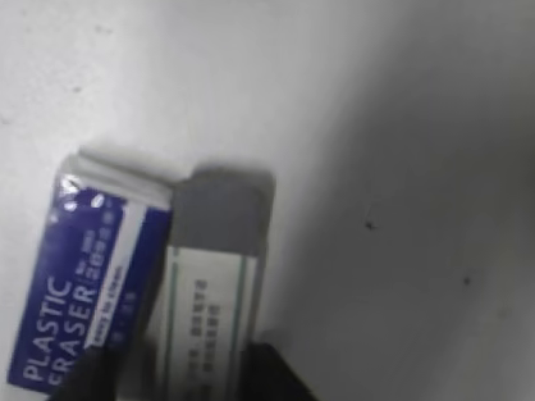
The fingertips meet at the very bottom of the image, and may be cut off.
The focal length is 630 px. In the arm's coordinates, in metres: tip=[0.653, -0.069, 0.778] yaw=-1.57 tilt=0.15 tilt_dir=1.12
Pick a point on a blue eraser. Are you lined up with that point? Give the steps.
Blue eraser: pixel (87, 297)
Spot straight below the gripper: (178, 398)
Gap right in the picture ≈ -0.015 m
Gap up in the picture ≈ 0.024 m
Picture right, in the arm's axes = (cos(yaw), sin(yaw)) = (cos(-1.57), sin(-1.57)) = (0.001, -1.000)
Picture up, in the arm's axes = (-sin(yaw), cos(yaw)) = (1.000, 0.001)
Move = gap right × picture right + gap up × picture up = -0.015 × (0.001, -1.000) + 0.024 × (1.000, 0.001) = (0.024, 0.015) m
Target = tip + move = (0.653, -0.069) + (0.024, 0.015) = (0.677, -0.054) m
Length of the move = √(0.024² + 0.015²) = 0.028 m
Lined up (within 0.02 m)? 0.028 ≥ 0.02, so no
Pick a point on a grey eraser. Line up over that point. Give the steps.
Grey eraser: pixel (205, 336)
Spot straight below the gripper: (178, 398)
Gap right in the picture ≈ 0.006 m
Gap up in the picture ≈ 0.019 m
Picture right, in the arm's axes = (cos(yaw), sin(yaw)) = (cos(-1.57), sin(-1.57)) = (0.001, -1.000)
Picture up, in the arm's axes = (-sin(yaw), cos(yaw)) = (1.000, 0.001)
Move = gap right × picture right + gap up × picture up = 0.006 × (0.001, -1.000) + 0.019 × (1.000, 0.001) = (0.019, -0.006) m
Target = tip + move = (0.653, -0.069) + (0.019, -0.006) = (0.672, -0.075) m
Length of the move = √(0.019² + (-0.006)²) = 0.01992 m
Already lined up (within 0.02 m)? 0.01992 < 0.02, so yes
